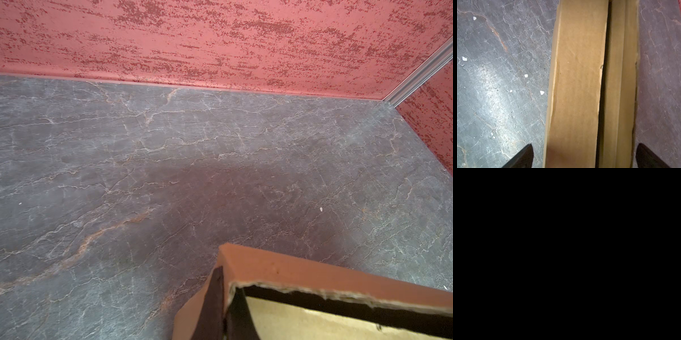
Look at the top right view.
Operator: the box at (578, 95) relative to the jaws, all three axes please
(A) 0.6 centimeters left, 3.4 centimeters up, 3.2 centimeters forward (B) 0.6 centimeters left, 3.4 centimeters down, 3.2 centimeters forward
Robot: A
